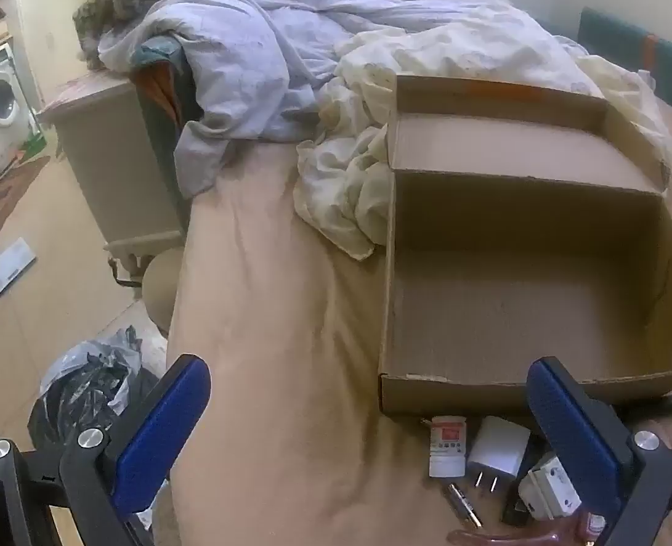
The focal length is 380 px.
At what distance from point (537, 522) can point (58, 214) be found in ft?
6.01

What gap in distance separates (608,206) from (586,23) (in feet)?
4.88

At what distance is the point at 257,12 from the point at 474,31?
35.8cm

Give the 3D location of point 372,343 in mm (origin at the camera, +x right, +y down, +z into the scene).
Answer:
(32, 64, 337)

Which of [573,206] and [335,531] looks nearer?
[335,531]

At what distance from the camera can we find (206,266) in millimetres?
416

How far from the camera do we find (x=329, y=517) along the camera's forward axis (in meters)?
0.23

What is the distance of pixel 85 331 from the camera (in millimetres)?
921

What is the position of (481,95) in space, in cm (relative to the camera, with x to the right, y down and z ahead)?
(17.9, -21.9, 40.8)

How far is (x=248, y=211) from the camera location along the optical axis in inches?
18.83

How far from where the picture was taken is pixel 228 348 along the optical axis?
0.34m

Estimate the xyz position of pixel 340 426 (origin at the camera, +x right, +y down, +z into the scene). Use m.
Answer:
(0.002, 0.122, 0.284)

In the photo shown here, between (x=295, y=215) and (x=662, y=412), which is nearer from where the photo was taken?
(x=662, y=412)

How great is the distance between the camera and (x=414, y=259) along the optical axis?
0.39m

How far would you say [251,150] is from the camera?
58.9 cm

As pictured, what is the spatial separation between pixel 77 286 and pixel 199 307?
38.25 inches

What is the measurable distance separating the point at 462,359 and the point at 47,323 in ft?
3.96

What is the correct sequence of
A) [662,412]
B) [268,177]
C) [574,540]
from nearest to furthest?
[574,540] → [662,412] → [268,177]

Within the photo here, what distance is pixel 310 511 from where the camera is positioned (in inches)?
9.34

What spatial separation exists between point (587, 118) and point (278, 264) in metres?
0.43

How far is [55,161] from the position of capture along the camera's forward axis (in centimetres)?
171.3

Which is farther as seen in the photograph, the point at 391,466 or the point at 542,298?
the point at 542,298

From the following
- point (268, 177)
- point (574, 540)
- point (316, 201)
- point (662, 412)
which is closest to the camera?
point (574, 540)
